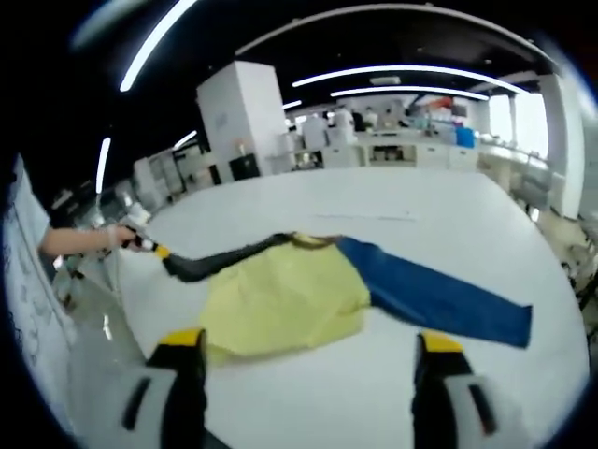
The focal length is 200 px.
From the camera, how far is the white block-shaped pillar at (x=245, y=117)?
2.35 m
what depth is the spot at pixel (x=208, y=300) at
0.34 m
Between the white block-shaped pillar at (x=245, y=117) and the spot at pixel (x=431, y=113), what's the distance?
5.35 m
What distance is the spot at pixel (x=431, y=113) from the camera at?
4.08 m
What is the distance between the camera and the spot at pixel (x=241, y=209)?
0.82 m
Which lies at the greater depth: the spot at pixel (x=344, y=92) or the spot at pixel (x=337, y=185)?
the spot at pixel (x=344, y=92)
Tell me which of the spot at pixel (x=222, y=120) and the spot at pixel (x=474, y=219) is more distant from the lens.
the spot at pixel (x=222, y=120)
